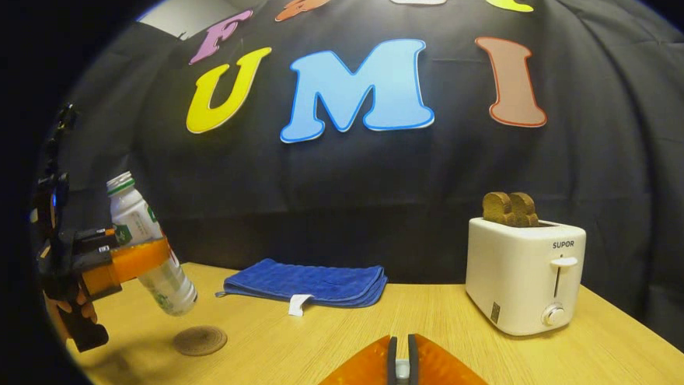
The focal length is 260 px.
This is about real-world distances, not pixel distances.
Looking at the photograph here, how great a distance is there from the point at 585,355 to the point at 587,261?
1.231 ft

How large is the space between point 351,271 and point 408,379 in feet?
1.490

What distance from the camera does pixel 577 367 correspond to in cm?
10.2

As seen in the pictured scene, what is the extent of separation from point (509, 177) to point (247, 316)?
61.0cm

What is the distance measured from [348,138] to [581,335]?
0.592 meters

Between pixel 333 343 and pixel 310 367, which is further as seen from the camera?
pixel 333 343

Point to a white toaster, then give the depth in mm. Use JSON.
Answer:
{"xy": [524, 275], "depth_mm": 215}

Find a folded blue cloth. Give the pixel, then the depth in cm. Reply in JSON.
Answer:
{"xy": [306, 284], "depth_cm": 46.1}

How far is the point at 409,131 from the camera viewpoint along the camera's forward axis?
0.504 m

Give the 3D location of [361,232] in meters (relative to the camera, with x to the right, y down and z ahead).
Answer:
(0.042, 0.098, 0.533)

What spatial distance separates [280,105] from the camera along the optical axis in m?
0.599

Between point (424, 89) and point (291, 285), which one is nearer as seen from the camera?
point (291, 285)

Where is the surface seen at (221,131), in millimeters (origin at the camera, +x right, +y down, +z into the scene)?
(-354, -209, 643)

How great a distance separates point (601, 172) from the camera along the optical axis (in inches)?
13.53

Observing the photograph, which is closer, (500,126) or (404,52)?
(500,126)

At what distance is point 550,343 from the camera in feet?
0.549

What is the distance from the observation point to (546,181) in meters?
0.422

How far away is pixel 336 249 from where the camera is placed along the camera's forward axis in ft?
1.808

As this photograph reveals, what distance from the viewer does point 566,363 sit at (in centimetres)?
11.8
